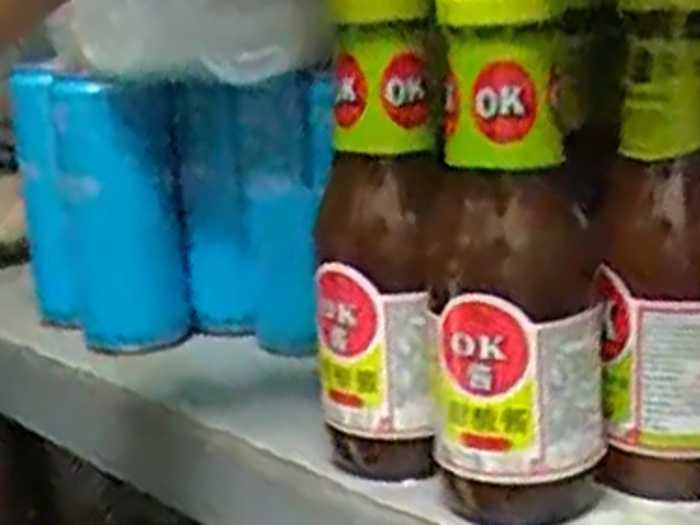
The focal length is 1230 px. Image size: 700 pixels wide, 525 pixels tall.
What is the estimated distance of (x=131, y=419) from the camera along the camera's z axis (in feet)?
1.956

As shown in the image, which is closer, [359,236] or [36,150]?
[359,236]

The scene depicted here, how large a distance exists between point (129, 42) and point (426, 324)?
0.696ft

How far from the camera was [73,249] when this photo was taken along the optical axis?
633mm

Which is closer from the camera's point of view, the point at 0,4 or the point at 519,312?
the point at 519,312

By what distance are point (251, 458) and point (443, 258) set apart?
5.94 inches

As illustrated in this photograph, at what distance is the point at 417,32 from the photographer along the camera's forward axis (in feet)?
1.376

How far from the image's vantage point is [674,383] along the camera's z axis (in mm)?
430

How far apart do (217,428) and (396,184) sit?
0.542ft

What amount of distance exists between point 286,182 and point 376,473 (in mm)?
165

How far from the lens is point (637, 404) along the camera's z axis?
1.421 ft

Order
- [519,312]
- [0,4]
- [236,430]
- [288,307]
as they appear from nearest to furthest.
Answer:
[519,312]
[0,4]
[236,430]
[288,307]

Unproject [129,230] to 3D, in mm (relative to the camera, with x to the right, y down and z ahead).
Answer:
(-108, -16, 612)

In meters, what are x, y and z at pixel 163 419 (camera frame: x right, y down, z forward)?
(-0.086, 0.073, 0.574)

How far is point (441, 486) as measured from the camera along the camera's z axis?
448 millimetres

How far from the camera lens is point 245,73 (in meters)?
0.555

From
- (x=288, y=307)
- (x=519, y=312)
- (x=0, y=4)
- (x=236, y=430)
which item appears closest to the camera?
(x=519, y=312)

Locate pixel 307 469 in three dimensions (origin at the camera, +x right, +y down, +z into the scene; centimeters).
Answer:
(-1.7, 8.3, 49.3)

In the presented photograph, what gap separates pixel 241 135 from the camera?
59.6cm

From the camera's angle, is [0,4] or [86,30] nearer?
[0,4]

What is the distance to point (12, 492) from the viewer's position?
3.046 ft

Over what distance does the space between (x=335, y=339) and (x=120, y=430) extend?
19.3cm
